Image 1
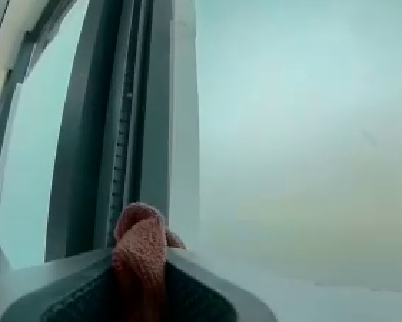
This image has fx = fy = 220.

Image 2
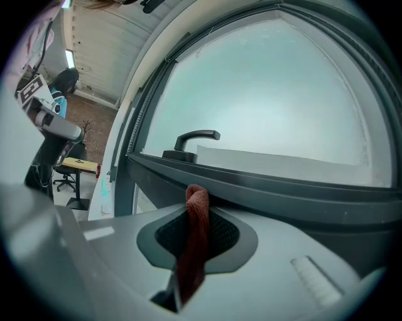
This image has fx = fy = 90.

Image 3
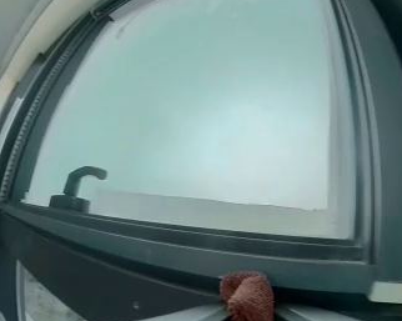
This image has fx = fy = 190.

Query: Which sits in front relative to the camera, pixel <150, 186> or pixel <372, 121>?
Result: pixel <372, 121>
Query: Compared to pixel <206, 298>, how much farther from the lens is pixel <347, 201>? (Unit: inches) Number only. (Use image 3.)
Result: 1.0
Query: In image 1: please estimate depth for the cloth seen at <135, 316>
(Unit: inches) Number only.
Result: 3.2
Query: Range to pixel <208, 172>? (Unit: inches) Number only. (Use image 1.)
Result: 10.3
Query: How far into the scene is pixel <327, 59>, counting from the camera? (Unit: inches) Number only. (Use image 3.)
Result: 8.3
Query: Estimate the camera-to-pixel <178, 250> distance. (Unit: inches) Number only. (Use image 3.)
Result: 4.5
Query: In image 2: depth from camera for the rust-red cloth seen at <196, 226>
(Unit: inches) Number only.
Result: 3.1
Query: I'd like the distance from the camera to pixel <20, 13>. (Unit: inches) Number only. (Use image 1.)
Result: 44.2
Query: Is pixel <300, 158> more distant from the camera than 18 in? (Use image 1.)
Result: nope
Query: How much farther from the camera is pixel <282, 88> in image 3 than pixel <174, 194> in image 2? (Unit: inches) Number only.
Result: 3.2
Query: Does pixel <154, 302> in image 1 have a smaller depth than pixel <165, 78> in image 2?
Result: yep
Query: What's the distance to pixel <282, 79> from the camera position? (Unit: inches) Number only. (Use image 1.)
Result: 8.9
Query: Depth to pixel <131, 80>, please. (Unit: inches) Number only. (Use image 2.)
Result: 56.7
